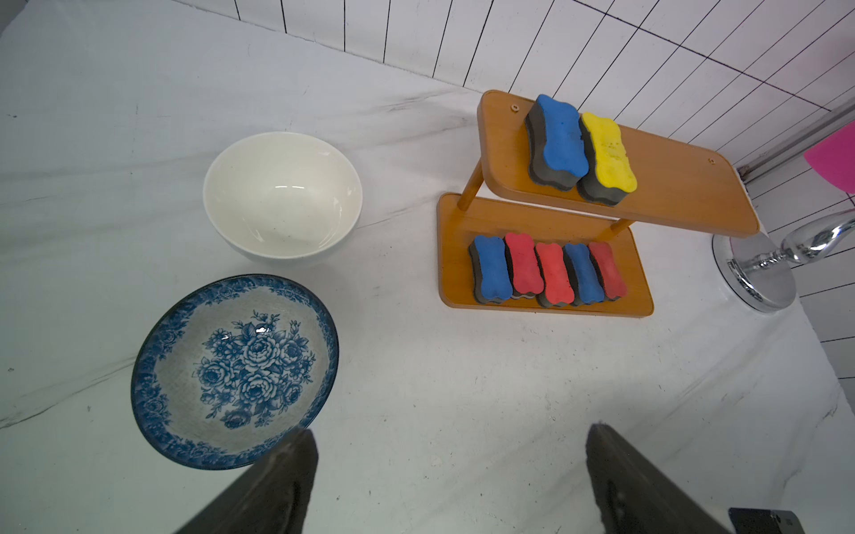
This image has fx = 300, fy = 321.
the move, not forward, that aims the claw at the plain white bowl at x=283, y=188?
158 mm left and 21 mm up.

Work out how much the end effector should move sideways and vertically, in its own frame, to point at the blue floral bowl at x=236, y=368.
You'd move 163 mm left and 85 mm down.

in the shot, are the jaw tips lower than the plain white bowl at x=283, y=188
Yes.

